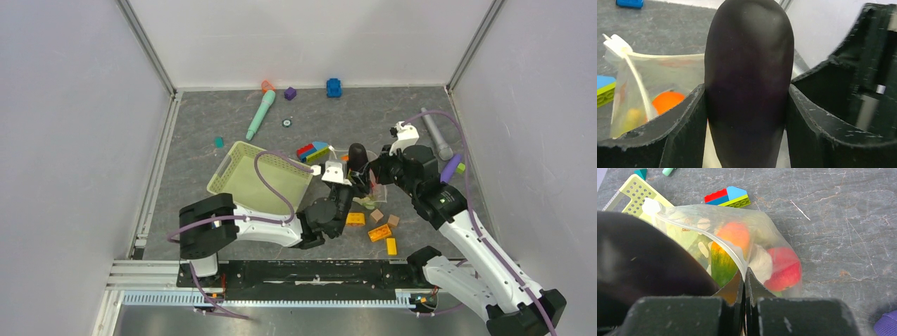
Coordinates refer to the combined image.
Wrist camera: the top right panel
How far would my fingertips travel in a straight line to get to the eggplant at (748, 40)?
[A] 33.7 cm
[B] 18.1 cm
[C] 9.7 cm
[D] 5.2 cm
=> D
